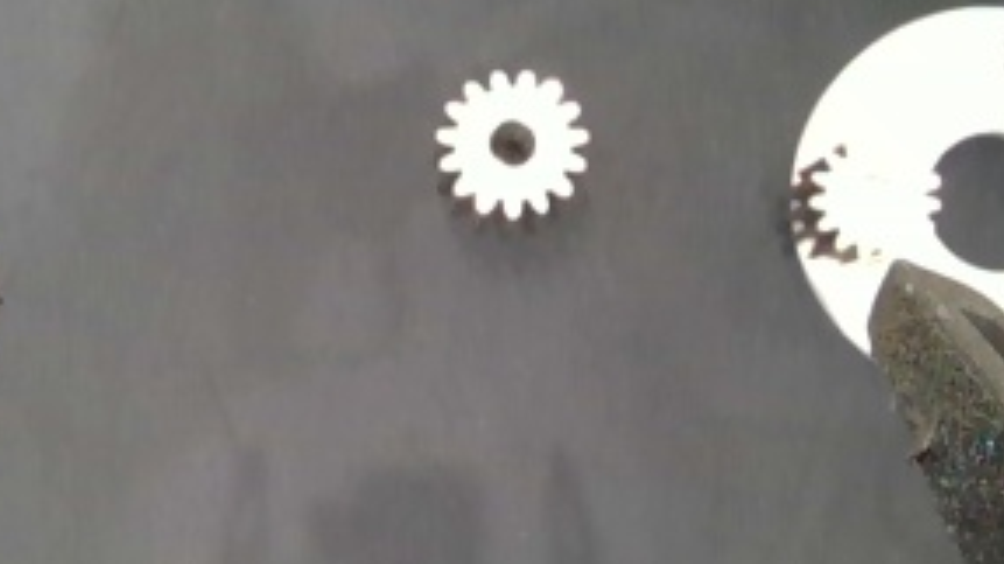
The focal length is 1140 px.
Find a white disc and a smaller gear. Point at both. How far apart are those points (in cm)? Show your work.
White disc: at (925, 96), depth ≈ 40.6 cm
Smaller gear: at (515, 141), depth ≈ 40.0 cm
Difference across the image ≈ 15.0 cm
Depth difference = 40.6 - 40.0 = 0.6 cm
Straight-line distance = √(difference across the image² + depth difference²) = √(15.0² + 0.6²) = 15.0 cm
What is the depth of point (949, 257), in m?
0.402
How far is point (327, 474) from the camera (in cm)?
40.1
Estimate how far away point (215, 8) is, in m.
0.416
